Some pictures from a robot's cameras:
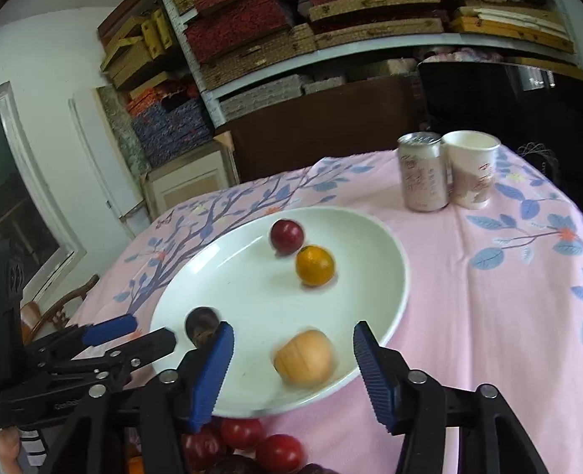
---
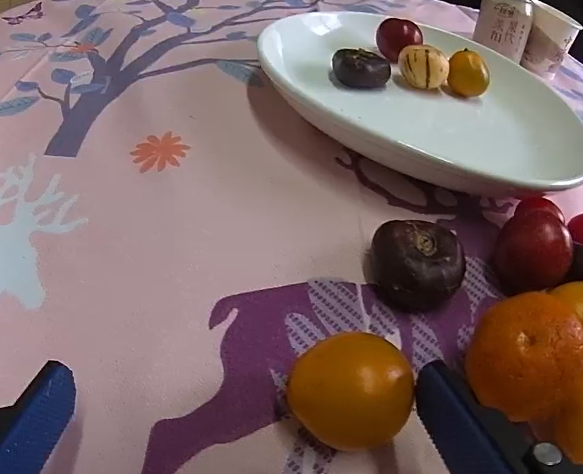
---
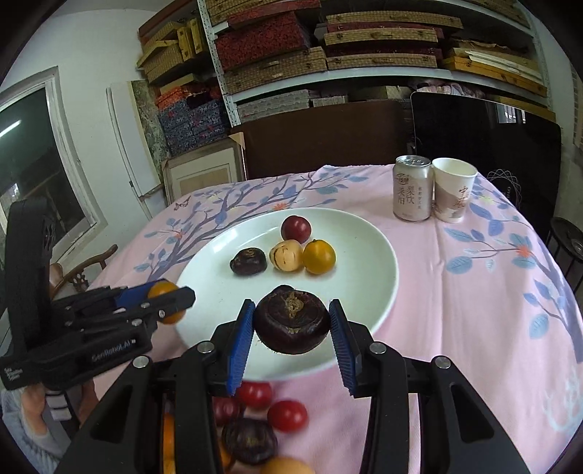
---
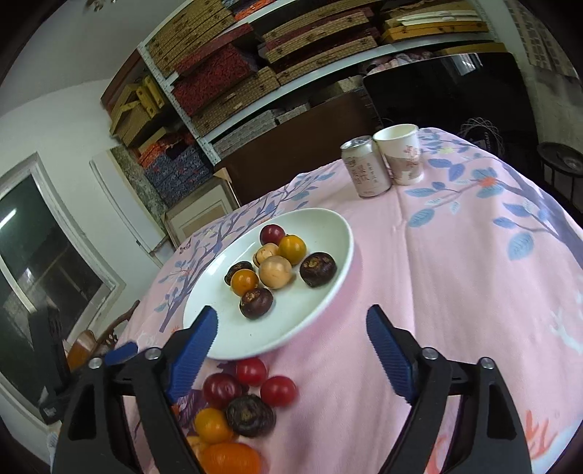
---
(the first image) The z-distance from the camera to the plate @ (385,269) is 8 inches.
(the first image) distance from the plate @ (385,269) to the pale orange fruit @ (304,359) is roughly 4 inches
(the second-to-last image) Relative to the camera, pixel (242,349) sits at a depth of 3 inches.
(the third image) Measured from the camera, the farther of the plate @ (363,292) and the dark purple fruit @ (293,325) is the plate.
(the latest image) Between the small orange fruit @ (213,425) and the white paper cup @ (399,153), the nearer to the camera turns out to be the small orange fruit.
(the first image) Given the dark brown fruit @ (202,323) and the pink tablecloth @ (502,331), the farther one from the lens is the dark brown fruit.
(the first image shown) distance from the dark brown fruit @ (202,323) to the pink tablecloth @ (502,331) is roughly 10 inches
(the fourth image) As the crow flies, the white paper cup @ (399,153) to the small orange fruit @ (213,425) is 15 inches.
